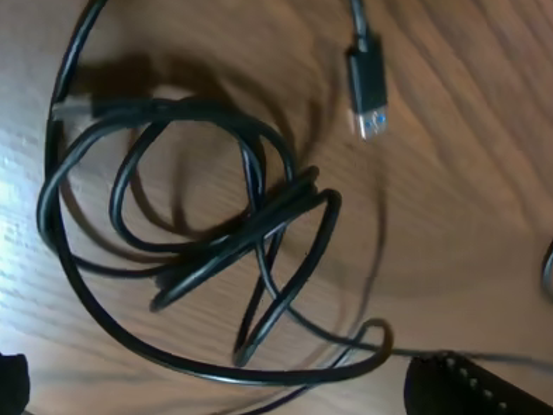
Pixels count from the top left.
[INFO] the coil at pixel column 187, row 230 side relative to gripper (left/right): Left
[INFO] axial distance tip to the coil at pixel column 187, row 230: 4.6 in
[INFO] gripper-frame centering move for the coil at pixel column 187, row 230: 0.6 in left and 1.1 in down
